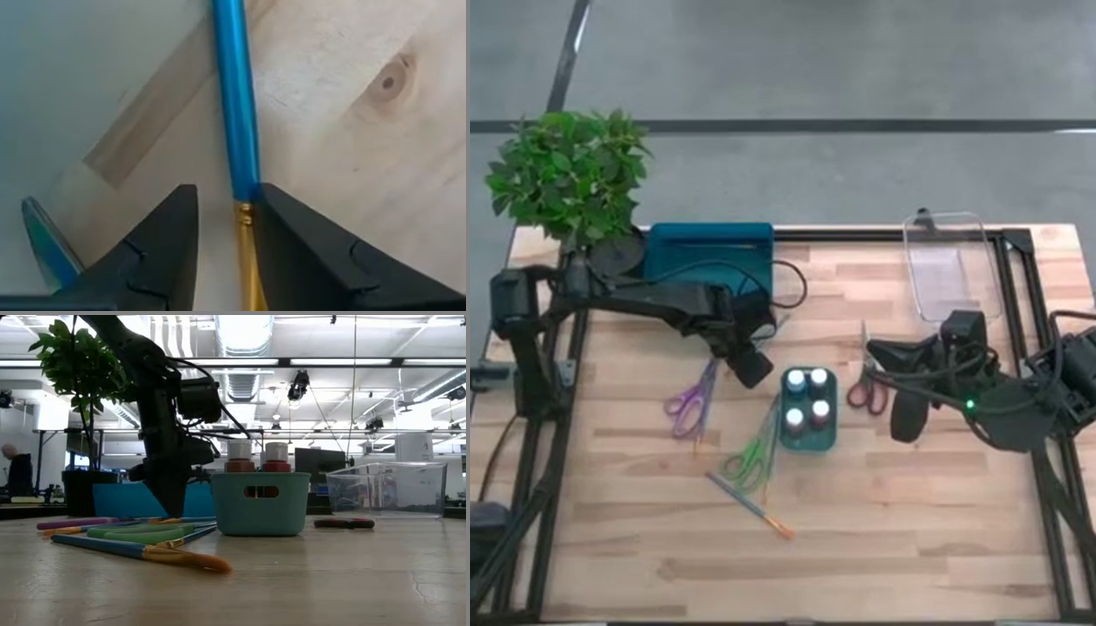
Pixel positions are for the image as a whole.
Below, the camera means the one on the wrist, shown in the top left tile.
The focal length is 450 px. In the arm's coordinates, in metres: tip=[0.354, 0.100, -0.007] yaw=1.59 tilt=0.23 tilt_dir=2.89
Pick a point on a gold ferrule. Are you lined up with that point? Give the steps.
Gold ferrule: at (245, 232)
Where the gripper would land: (225, 195)
Offset right in the picture: about 0.005 m
Offset up in the picture: about -0.009 m
Picture right, in the arm's axes = (cos(yaw), sin(yaw)) = (cos(1.59), sin(1.59)) = (-0.019, 1.000)
Picture up, in the arm's axes = (-sin(yaw), cos(yaw)) = (-1.000, -0.019)
Move = offset right * picture right + offset up * picture up = 0.005 * (-0.019, 1.000) + (-0.009) * (-1.000, -0.019) = (0.009, 0.005) m
New position = tip + move = (0.354, 0.100) + (0.009, 0.005) = (0.363, 0.105) m
Length of the move = sqrt(0.009^2 + 0.005^2) = 0.010 m
Lined up (within 0.02 m)? 0.010 < 0.02, so yes
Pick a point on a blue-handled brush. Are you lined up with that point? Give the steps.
Blue-handled brush: at (223, 35)
Where the gripper would land: (225, 195)
Offset right in the picture: about -0.001 m
Offset up in the picture: about 0.039 m
Picture right, in the arm's axes = (cos(yaw), sin(yaw)) = (cos(1.59), sin(1.59)) = (-0.019, 1.000)
Picture up, in the arm's axes = (-sin(yaw), cos(yaw)) = (-1.000, -0.019)
Move = offset right * picture right + offset up * picture up = -0.001 * (-0.019, 1.000) + 0.039 * (-1.000, -0.019) = (-0.039, -0.002) m
New position = tip + move = (0.354, 0.100) + (-0.039, -0.002) = (0.315, 0.098) m
Length of the move = sqrt((-0.039)^2 + (-0.002)^2) = 0.039 m
Lined up (within 0.02 m)? 0.039 >= 0.02, so no
